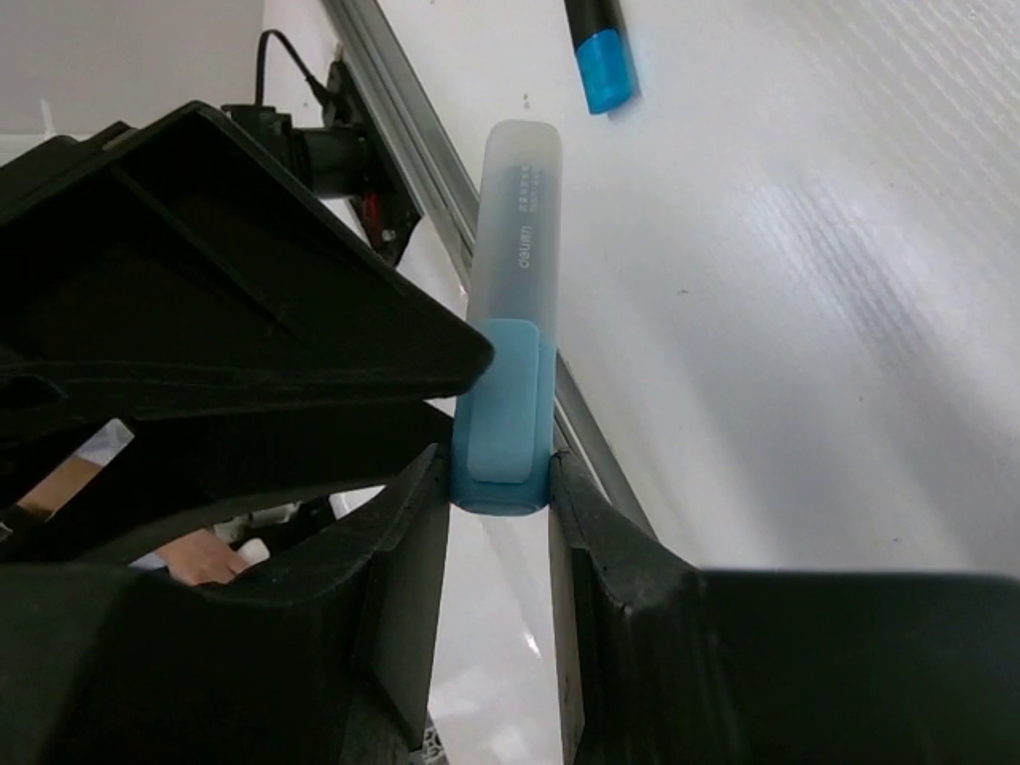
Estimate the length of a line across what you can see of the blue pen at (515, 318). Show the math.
Physical size ≈ 2.2 cm
Edges: (468, 316), (555, 320)
Size in the image = √((555 − 468)² + (320 − 316)²) = 87 px
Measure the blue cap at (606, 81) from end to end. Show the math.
Physical size ≈ 3.6 cm
Edges: (596, 35), (613, 108)
Size in the image = √((613 − 596)² + (108 − 35)²) = 75 px
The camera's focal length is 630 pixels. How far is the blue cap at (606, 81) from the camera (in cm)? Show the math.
Distance from the camera = focal length × physical size / size in the image = 630 × 3.6 / 75 = 30.2 cm
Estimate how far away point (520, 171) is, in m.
0.175
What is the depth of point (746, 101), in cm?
26.7
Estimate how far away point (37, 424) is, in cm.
10.8
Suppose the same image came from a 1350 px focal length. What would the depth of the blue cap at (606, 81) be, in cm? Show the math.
Distance from the camera = focal length × physical size / size in the image = 1350 × 3.6 / 75 = 64.8 cm
